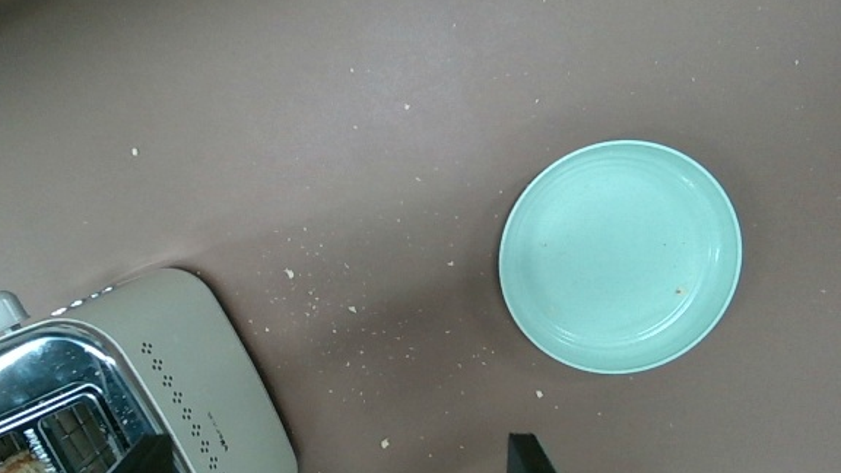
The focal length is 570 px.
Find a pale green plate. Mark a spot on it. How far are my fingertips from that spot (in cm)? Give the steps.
Where the fingertips would meet: at (342, 445), depth: about 16.4 cm
Pale green plate: at (622, 243), depth: about 48.3 cm
Forward = object depth - fingertip depth = 48.3 - 16.4 = 31.9 cm
Right of the fingertips: about 22.0 cm
Down from the fingertips: about -5.2 cm
Distance = sqrt(forward^2 + right^2 + down^2) = sqrt(31.9^2 + 22.0^2 + (-5.2)^2) = 39.1 cm
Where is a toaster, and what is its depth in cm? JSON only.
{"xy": [145, 356], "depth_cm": 37.0}
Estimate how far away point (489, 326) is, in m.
0.508
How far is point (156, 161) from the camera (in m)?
0.506
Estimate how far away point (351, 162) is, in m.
0.494
